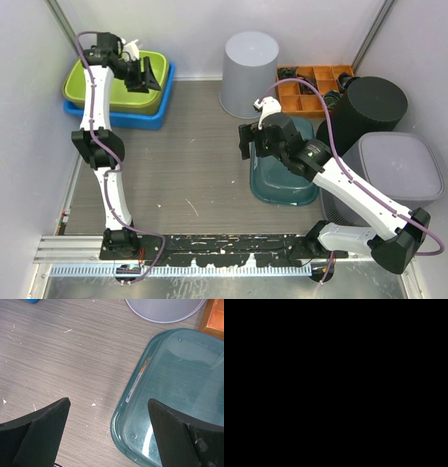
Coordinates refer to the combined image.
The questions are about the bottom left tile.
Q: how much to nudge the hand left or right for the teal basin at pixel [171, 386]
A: Should be 13.3 cm to the right.
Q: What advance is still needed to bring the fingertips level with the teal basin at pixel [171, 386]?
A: 10.1 cm or so.
